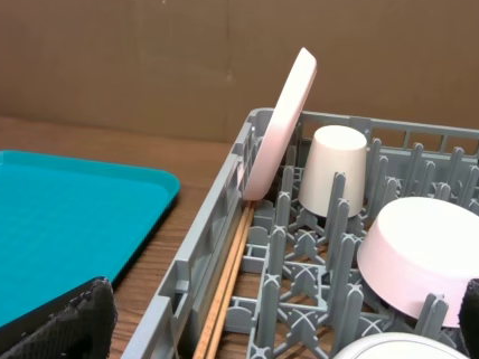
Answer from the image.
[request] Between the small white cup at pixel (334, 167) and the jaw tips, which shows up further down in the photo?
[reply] The jaw tips.
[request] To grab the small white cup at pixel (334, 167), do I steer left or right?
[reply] Right.
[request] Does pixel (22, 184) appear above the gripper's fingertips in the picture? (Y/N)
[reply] Y.
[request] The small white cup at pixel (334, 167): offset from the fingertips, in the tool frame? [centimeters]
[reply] 4.7 centimeters right, 8.7 centimeters down, 27.0 centimeters forward.
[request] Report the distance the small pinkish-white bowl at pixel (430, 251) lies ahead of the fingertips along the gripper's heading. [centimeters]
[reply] 14.3 centimeters.
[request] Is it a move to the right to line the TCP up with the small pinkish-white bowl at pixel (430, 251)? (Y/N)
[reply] Y.
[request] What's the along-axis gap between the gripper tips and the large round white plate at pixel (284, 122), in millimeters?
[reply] 243 millimeters.
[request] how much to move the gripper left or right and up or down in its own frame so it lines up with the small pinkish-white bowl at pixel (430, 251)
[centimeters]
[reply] 10.4 centimeters right, 9.5 centimeters down.
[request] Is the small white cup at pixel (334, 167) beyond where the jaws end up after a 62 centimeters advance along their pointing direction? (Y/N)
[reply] N.
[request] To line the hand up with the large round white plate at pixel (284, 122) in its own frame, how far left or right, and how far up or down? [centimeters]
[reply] 0.3 centimeters left, 3.0 centimeters down.
